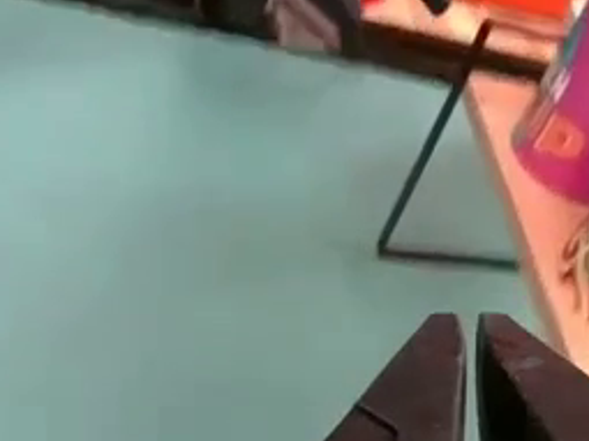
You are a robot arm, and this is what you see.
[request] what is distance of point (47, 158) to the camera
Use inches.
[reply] That's 18.9 inches.
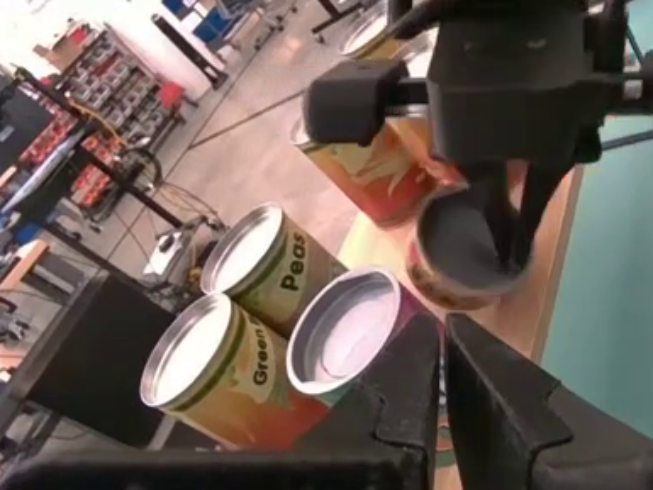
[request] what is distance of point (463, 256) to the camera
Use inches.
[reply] That's 11.3 inches.
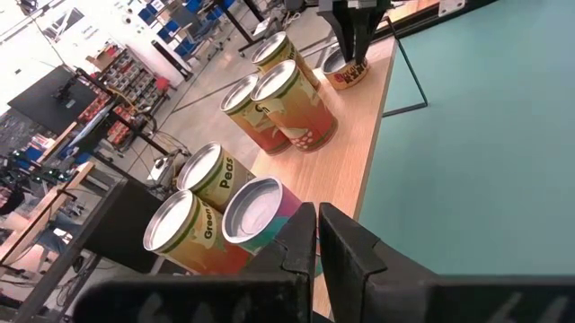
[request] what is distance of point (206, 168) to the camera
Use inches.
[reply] That's 12.2 inches.
